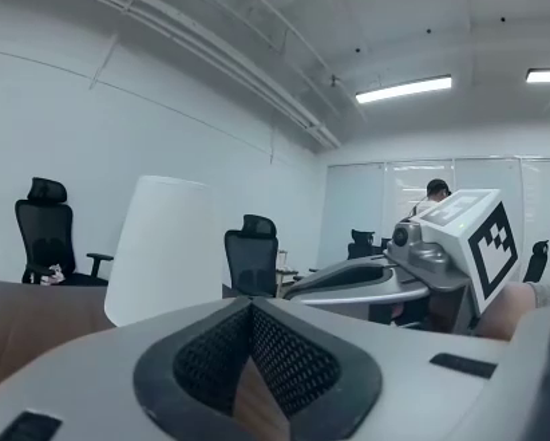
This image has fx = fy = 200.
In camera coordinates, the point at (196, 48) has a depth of 154 centimetres.
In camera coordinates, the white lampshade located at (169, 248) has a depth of 19 centimetres.
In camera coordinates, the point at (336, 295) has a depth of 14 centimetres.
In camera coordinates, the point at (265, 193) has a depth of 302 centimetres.
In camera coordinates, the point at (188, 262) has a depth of 20 centimetres.
